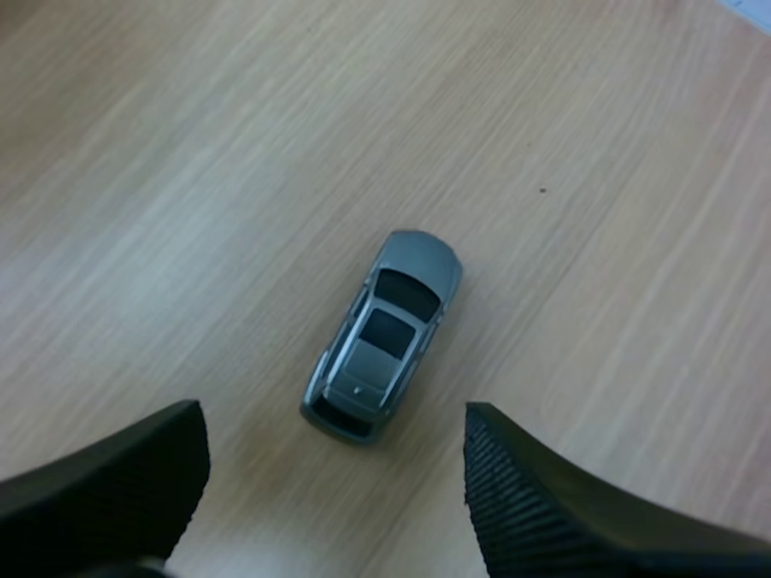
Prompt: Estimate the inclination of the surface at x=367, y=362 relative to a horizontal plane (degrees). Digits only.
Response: 4

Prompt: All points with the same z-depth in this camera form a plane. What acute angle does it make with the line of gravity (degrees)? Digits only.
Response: 77

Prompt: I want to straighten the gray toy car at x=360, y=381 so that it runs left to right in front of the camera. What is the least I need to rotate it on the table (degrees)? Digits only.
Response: 62

